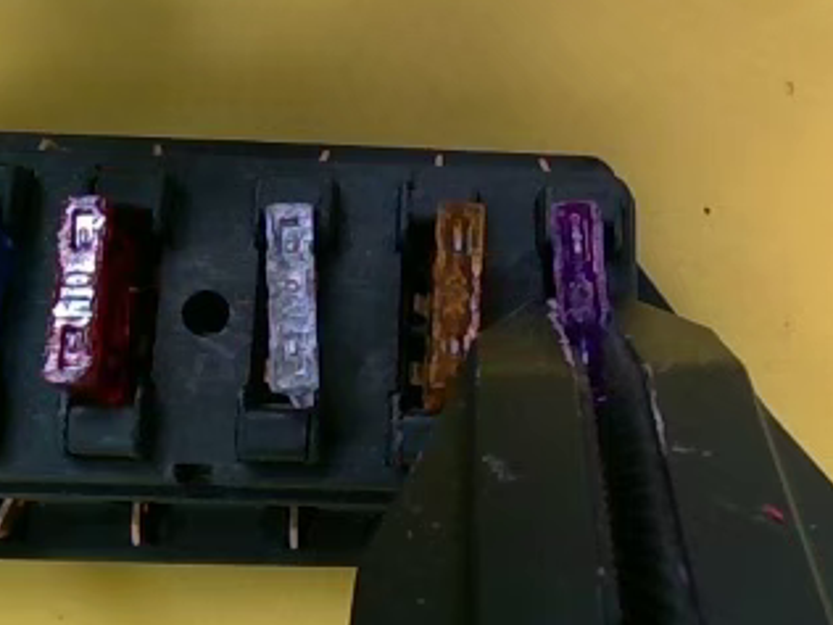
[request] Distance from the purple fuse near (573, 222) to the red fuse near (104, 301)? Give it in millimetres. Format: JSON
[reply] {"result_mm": 46}
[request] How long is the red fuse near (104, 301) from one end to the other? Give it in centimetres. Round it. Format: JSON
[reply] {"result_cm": 2}
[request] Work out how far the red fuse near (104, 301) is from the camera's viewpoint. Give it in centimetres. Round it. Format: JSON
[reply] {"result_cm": 10}
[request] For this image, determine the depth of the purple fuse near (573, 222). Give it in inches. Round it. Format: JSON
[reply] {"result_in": 4}
